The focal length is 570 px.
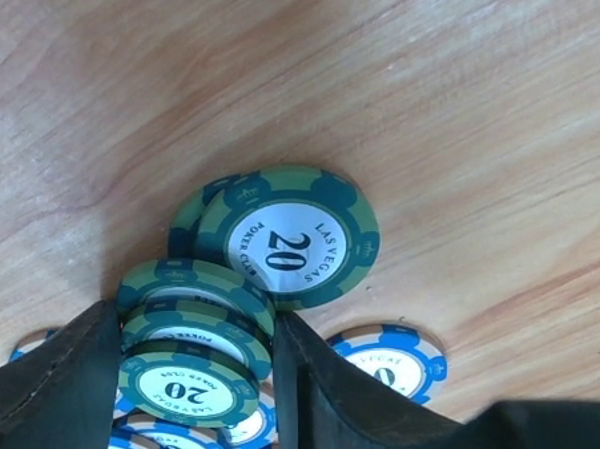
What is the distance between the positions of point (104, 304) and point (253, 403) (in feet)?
0.15

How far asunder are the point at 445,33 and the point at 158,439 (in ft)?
0.45

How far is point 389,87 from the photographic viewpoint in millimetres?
112

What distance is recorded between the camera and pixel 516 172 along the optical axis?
12.7cm

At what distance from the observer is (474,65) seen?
0.367 feet

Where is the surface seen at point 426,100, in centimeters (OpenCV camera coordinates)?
(2.4, -2.4, 11.5)

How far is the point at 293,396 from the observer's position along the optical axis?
106 mm

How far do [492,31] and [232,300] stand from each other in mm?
75

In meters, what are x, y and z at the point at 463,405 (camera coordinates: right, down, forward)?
(0.049, 0.055, 0.180)

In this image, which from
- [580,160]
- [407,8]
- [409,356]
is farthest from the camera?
[409,356]

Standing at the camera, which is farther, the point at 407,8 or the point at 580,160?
the point at 580,160

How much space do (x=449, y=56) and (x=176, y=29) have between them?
0.05m

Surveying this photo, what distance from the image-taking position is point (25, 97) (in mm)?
106

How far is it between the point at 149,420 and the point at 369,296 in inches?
2.99

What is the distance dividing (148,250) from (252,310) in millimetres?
28

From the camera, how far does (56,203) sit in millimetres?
121

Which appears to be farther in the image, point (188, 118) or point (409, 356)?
point (409, 356)

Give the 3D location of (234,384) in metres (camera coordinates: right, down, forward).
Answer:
(-0.016, 0.039, 0.138)

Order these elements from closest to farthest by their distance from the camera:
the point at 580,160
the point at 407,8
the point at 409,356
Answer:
the point at 407,8 < the point at 580,160 < the point at 409,356

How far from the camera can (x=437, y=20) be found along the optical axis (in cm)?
10.6

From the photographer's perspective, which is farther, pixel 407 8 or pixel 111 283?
pixel 111 283

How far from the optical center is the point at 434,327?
156 mm

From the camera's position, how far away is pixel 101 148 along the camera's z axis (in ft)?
0.38
